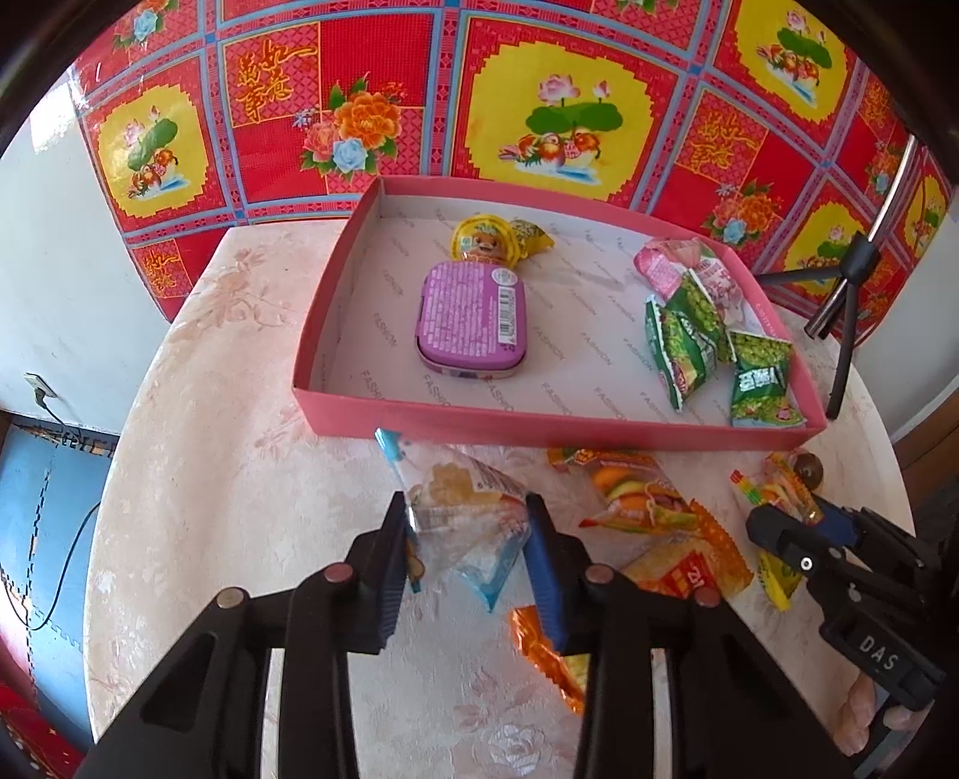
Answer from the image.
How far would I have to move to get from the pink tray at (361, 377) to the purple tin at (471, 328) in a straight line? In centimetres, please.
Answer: ~5.2 cm
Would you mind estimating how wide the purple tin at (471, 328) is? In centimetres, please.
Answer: ~4.7 cm
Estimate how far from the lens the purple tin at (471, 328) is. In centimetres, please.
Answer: ~15.2 cm
